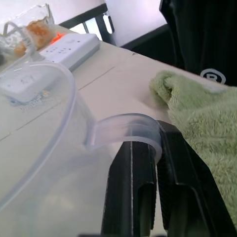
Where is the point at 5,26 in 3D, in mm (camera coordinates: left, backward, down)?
(274, -472, -222)

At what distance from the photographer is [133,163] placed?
0.065 m

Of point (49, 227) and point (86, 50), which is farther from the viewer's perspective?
point (86, 50)

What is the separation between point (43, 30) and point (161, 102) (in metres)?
0.390

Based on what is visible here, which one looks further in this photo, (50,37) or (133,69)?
(50,37)

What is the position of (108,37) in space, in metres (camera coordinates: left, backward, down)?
(0.045, -0.863, -0.360)

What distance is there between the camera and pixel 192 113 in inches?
5.95

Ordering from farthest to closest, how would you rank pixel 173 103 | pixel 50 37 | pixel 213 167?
pixel 50 37 → pixel 173 103 → pixel 213 167

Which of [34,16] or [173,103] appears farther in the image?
[34,16]

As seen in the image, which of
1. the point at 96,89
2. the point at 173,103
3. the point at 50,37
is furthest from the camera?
the point at 50,37

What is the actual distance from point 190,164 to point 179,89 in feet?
0.423

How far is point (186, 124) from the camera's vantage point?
14.6cm

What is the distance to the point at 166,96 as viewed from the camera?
0.662ft

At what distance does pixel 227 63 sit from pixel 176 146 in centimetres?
31.7

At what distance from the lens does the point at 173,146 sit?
71 mm

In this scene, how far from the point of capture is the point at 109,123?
0.085 meters

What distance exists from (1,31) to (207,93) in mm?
503

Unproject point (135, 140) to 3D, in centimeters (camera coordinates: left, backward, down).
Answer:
(-0.6, -7.4, 0.8)

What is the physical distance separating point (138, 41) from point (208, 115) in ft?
2.658

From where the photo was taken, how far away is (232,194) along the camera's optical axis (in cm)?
9.9

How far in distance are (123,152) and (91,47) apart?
34.0 centimetres

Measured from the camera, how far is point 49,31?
475 mm

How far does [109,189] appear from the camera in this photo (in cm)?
6.1
